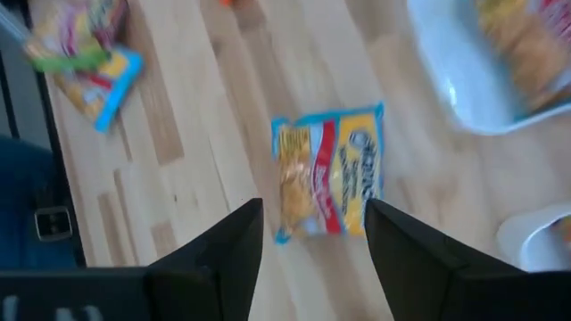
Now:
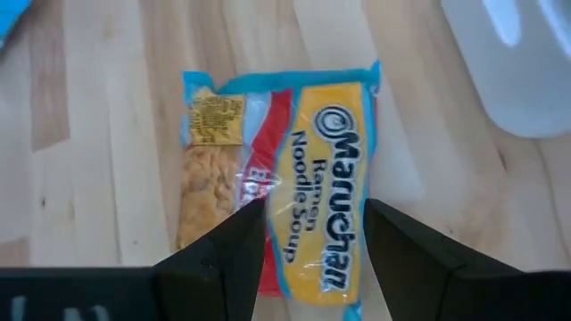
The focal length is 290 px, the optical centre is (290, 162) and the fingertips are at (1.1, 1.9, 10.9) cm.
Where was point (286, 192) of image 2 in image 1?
[338, 179]
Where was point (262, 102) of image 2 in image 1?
[319, 129]
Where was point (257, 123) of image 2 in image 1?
[318, 142]
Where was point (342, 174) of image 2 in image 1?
[367, 167]
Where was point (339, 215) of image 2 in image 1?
[367, 189]
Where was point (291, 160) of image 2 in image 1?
[339, 162]
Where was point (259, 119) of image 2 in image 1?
[318, 140]
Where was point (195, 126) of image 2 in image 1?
[283, 147]
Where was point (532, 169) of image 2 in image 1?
[473, 153]
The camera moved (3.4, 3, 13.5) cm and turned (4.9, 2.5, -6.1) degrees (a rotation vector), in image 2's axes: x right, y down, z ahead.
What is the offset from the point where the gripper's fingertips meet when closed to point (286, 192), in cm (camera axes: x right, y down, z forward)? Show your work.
Same point in image 1: (338, 179)
Lens distortion: small
With the camera's turn undone = (338, 179) rotated by (-4.9, -2.5, 6.1) degrees = (322, 208)
Disparity in x = 322 − 286 = 36 px
Pixels from centre = 322 − 290 = 32 px
Depth = (focal length × move right − pixels from centre × move ahead) / disparity = (290 × 3.4 − 32 × 13.5) / 36 = (986 − 432) / 36 = 554 / 36 = 15.4 cm
Right of the camera = (x − centre x) × depth / focal length = (286 − 290) × 15.4 / 290 = -0.2 cm
Down from the camera = (y − centre y) × depth / focal length = (192 − 162) × 15.4 / 290 = 1.6 cm
From the fingertips = (right, down, depth) − fingertips = (-0.2, 1.6, 15.4) − (1.1, 1.9, 10.9) = (-1.3, -0.3, 4.5) cm
Is that point where the fingertips would close? no
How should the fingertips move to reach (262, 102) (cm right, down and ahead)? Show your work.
Same point in image 1: (319, 129)
Lens distortion: small
With the camera's turn undone = (319, 129) rotated by (-4.9, -2.5, 6.1) degrees = (308, 157)
Disparity in y = 157 − 102 = 55 px
Pixels from centre = 157 − 162 = -5 px
Depth = (focal length × move down − pixels from centre × move ahead) / disparity = (290 × 3 − (-5) × 13.5) / 55 = (870 − (-67.5)) / 55 = 937.5 / 55 = 17.0 cm
Right of the camera = (x − centre x) × depth / focal length = (262 − 290) × 17.0 / 290 = -1.6 cm
Down from the camera = (y − centre y) × depth / focal length = (102 − 162) × 17.0 / 290 = -3.5 cm
From the fingertips = (right, down, depth) − fingertips = (-1.6, -3.5, 17.0) − (1.1, 1.9, 10.9) = (-2.7, -5.4, 6.1) cm
Is that point where the fingertips would close? no
